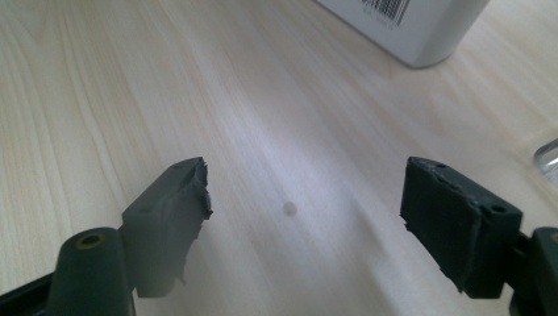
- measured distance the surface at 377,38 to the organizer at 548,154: 10 cm
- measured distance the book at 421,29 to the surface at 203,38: 12 cm
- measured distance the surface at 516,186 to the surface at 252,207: 12 cm
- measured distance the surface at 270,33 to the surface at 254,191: 10 cm
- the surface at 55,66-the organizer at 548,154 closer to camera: the organizer at 548,154
